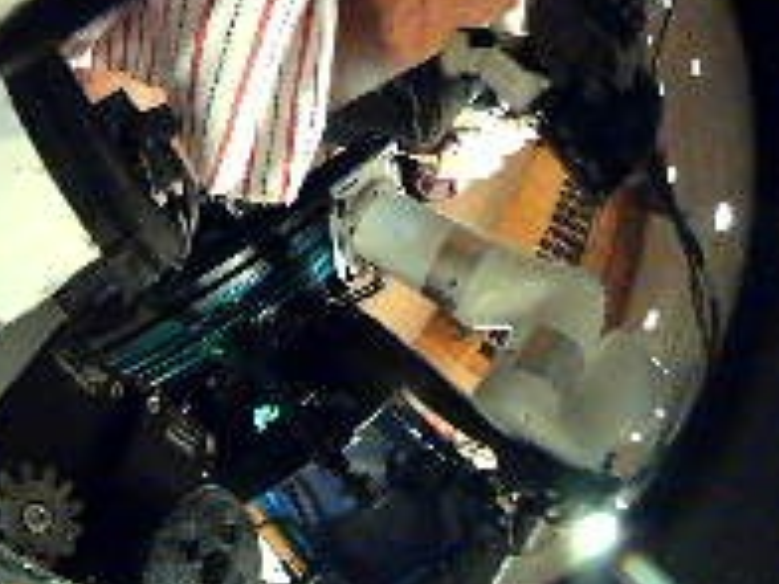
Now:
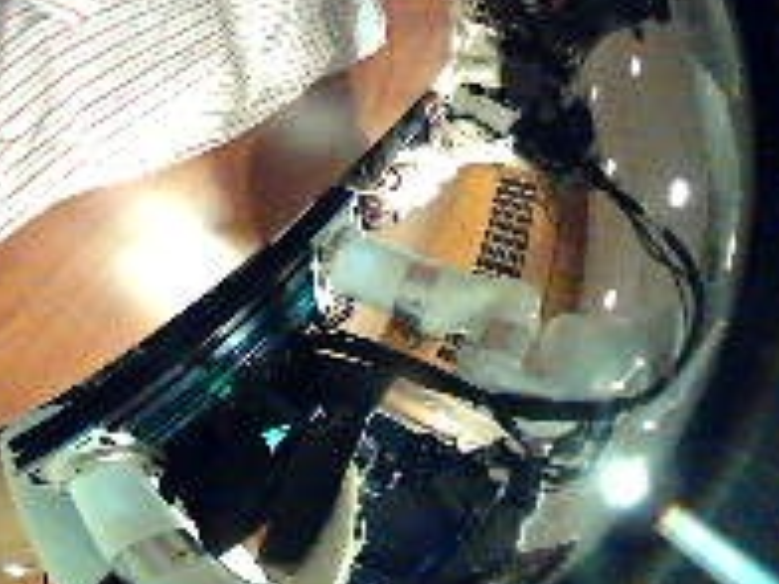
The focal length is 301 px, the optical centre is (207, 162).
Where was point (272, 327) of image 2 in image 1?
[276, 287]
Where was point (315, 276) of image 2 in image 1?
[334, 233]
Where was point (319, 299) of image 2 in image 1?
[340, 264]
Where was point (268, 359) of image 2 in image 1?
[275, 325]
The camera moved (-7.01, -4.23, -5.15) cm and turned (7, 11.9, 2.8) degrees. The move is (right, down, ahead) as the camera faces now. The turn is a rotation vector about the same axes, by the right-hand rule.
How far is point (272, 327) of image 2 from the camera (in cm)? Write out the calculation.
Match in image 1: (276, 287)
Lens distortion: too large to triangulate
Depth ≈ 38.5 cm
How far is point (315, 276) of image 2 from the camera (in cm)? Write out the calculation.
Match in image 1: (334, 233)
Lens distortion: too large to triangulate
Depth ≈ 41.0 cm
